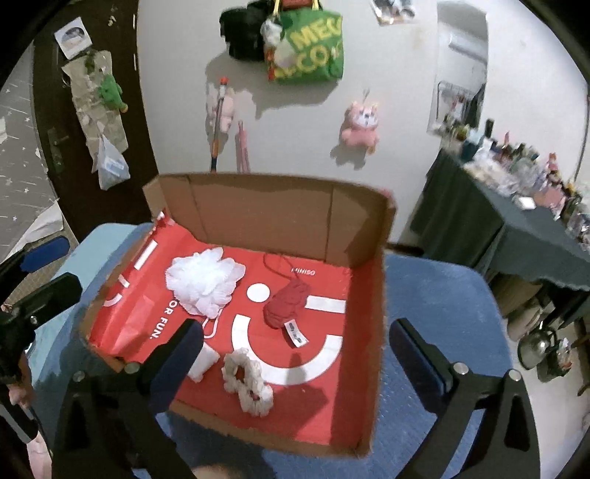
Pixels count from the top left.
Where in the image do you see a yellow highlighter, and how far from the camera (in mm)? I'd need a view that shows the yellow highlighter, and this one doesn't.
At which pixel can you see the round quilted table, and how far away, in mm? I can't find the round quilted table in this picture.
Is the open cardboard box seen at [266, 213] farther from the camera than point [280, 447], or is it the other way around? That's the open cardboard box seen at [266, 213].
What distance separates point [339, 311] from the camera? 291 mm, roughly.
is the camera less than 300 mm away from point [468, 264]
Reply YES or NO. NO
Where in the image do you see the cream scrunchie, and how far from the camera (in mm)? [247, 381], 205 mm
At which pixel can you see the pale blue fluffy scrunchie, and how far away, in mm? I can't see the pale blue fluffy scrunchie here.
